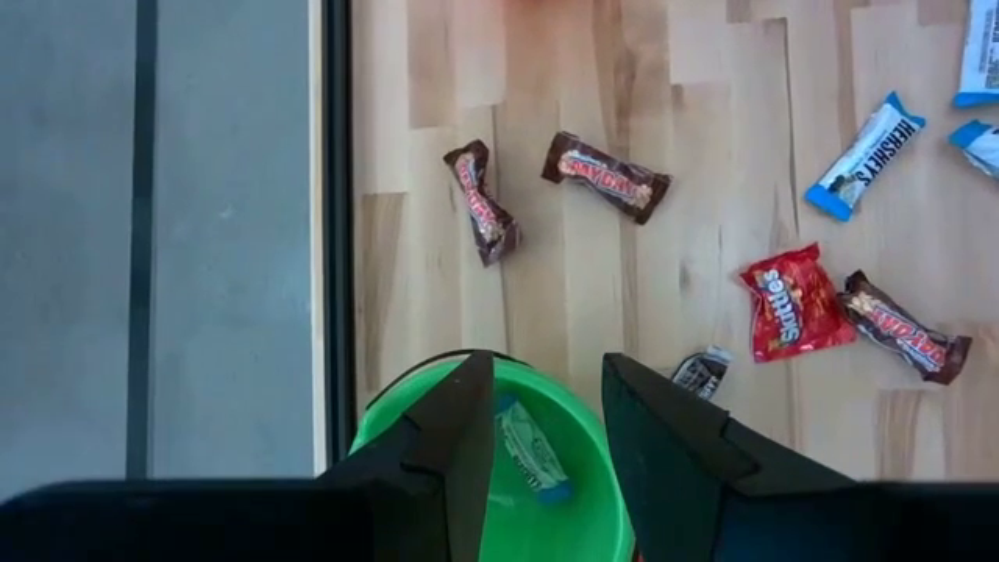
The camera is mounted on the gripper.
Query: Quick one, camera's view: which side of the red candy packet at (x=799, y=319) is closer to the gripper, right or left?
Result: left
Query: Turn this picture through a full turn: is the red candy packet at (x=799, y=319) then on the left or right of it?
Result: right
